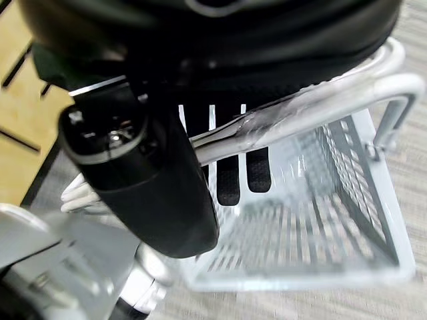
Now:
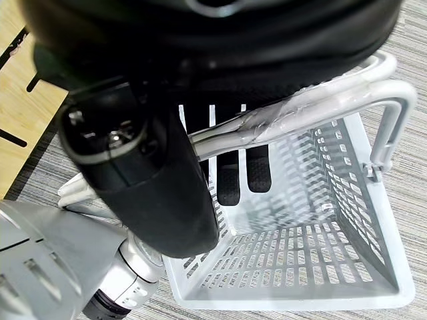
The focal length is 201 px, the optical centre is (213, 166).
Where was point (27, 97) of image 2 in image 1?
[40, 102]
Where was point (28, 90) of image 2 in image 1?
[42, 95]
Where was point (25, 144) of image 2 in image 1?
[38, 151]
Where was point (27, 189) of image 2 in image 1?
[40, 194]
